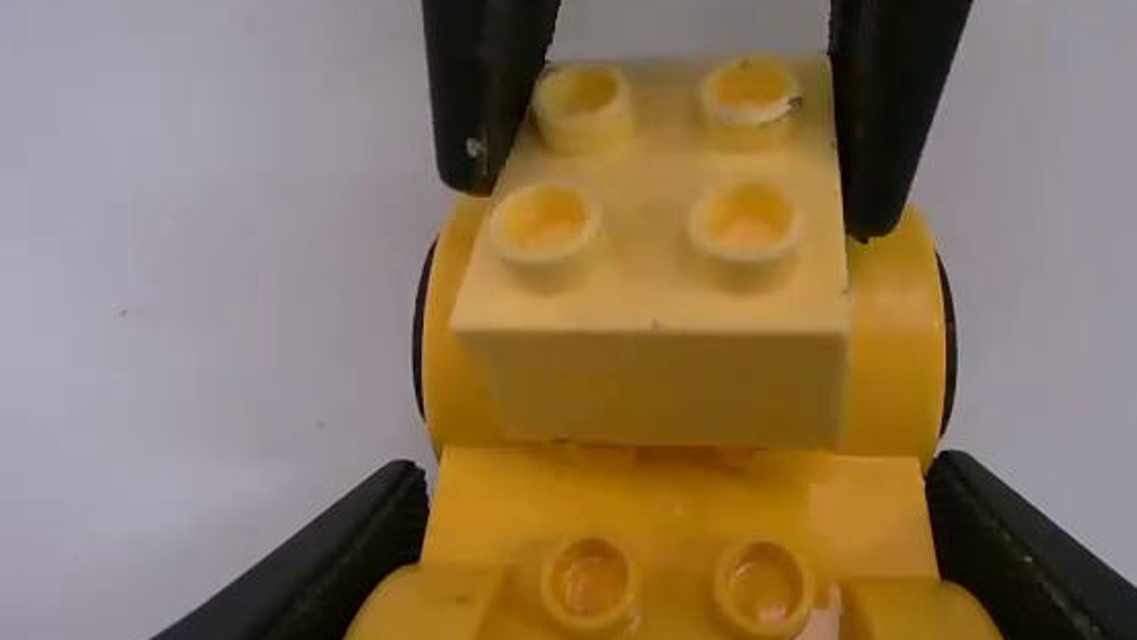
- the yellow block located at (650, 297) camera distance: 0.066 m.
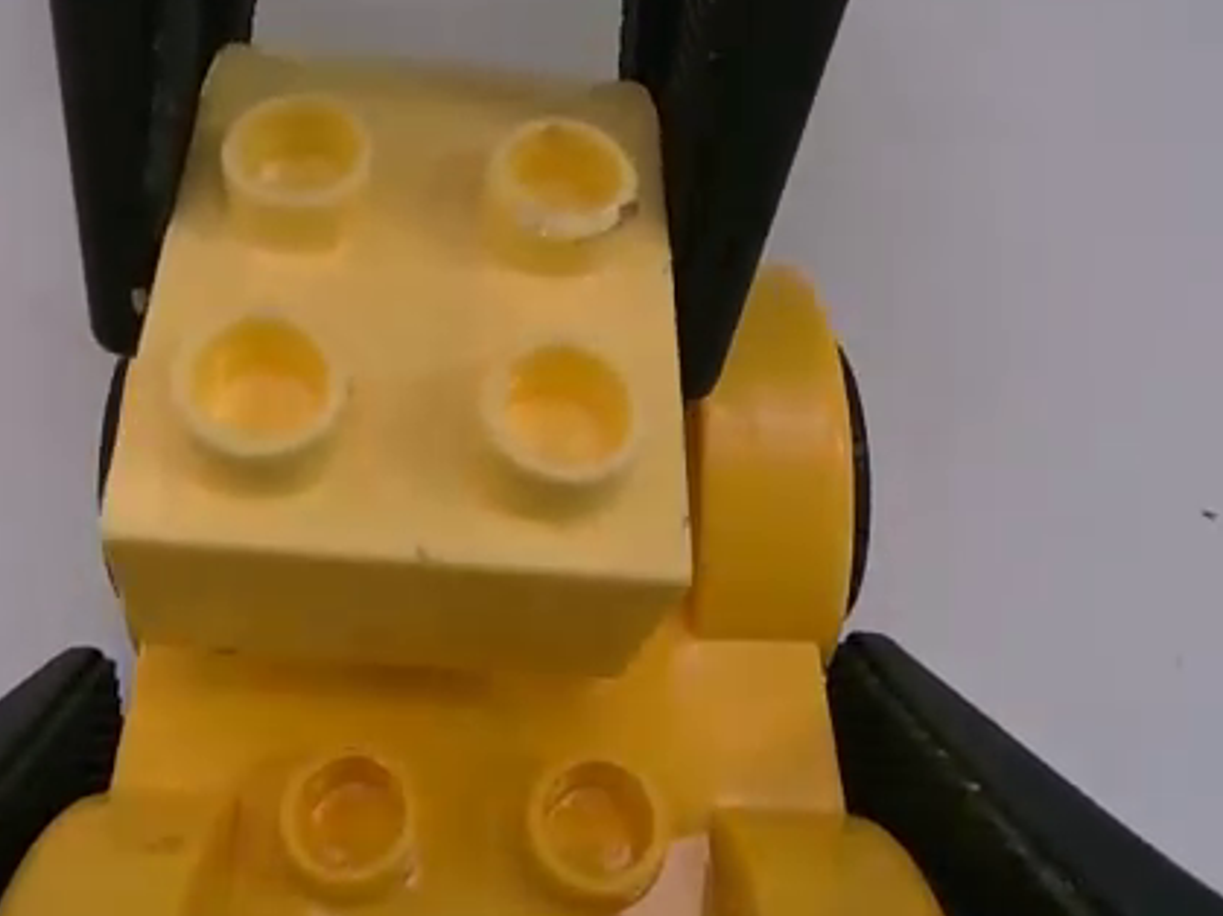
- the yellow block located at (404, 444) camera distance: 0.066 m.
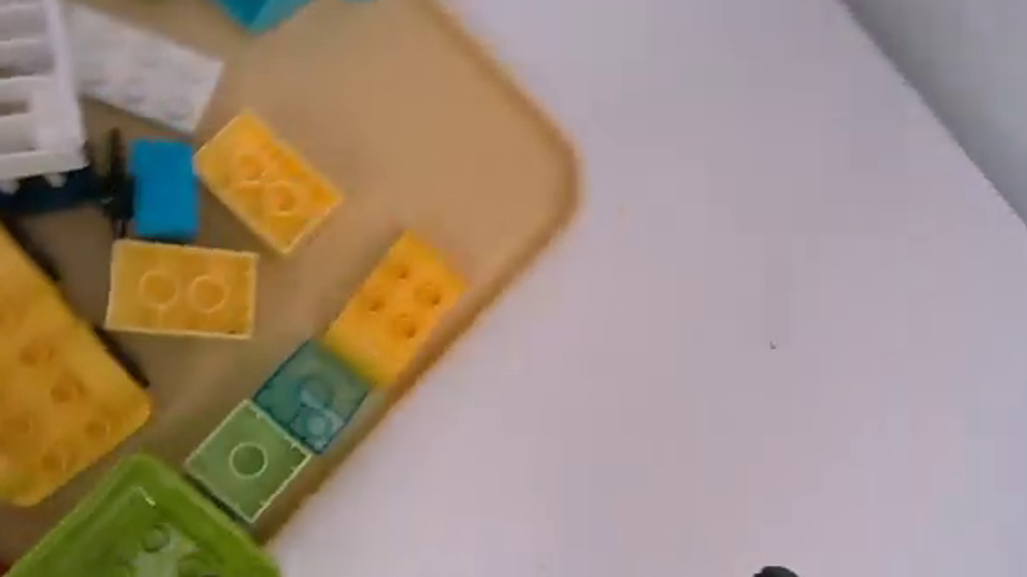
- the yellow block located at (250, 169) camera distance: 0.267 m.
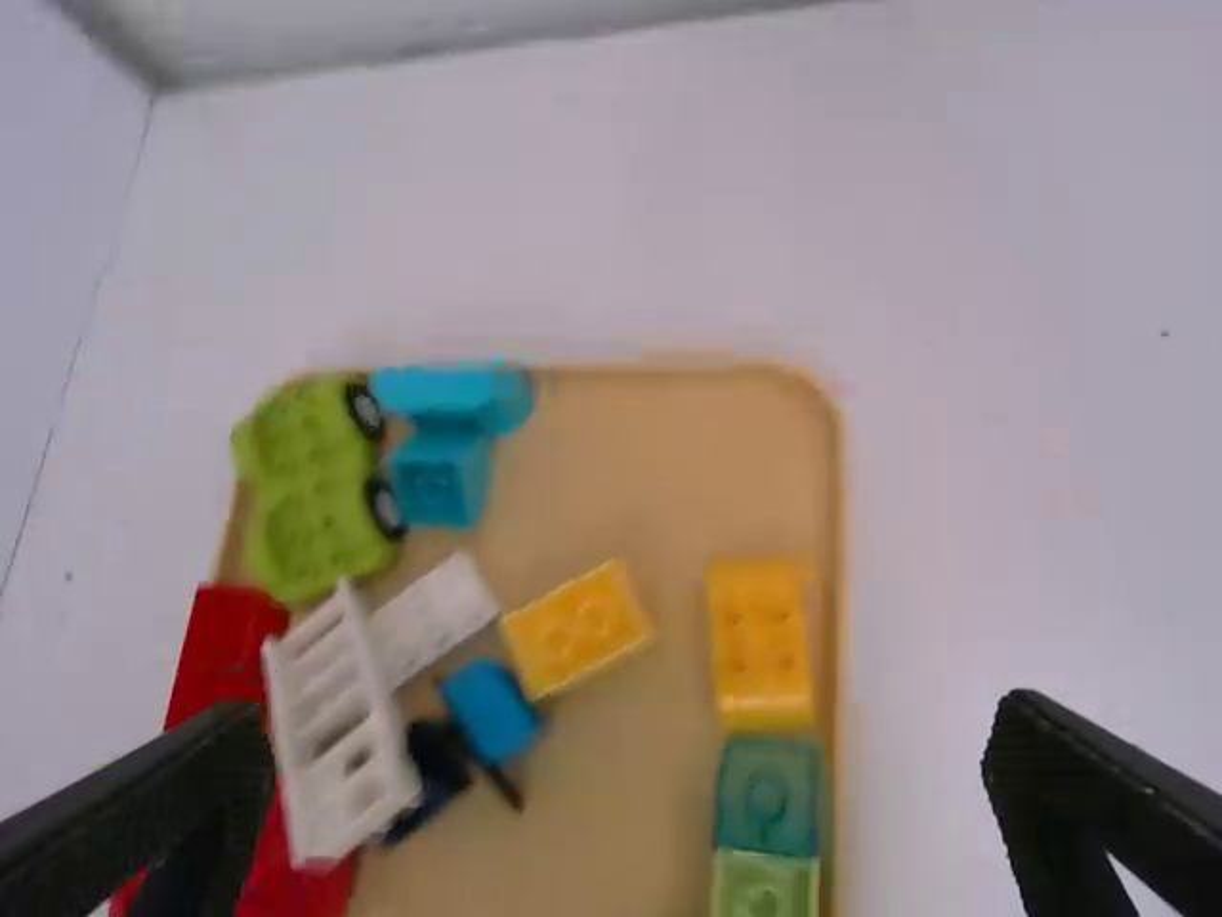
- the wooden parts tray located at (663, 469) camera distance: 0.308 m.
